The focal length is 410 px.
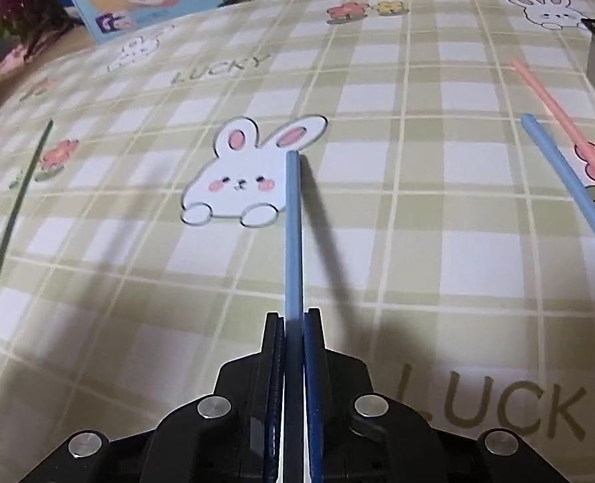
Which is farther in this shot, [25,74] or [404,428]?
[25,74]

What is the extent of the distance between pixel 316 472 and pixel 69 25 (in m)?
1.098

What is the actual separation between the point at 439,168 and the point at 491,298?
7.7cm

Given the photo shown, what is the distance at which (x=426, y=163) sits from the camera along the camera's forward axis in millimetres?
202

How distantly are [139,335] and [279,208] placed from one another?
0.093m

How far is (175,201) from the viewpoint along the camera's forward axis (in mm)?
233

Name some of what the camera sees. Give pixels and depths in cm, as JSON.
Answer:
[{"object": "tablecloth", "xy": [433, 187], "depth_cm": 19.2}, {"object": "blue chopstick", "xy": [293, 240], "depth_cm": 16.7}]

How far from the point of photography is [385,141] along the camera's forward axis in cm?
22.0

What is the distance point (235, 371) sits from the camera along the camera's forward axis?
9.0 cm

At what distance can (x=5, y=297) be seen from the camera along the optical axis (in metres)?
0.222

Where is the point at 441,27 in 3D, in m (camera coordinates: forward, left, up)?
(0.293, -0.120, 0.175)

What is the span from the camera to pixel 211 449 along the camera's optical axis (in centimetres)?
6.7

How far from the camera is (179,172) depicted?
250mm

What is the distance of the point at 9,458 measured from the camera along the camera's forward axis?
5.87 inches

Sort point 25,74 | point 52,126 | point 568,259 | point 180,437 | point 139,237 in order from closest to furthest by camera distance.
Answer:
point 180,437
point 568,259
point 139,237
point 52,126
point 25,74

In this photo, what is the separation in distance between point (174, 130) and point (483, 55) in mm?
232

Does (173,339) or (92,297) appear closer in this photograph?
(173,339)

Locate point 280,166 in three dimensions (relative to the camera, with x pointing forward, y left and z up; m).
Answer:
(0.227, 0.009, 0.042)
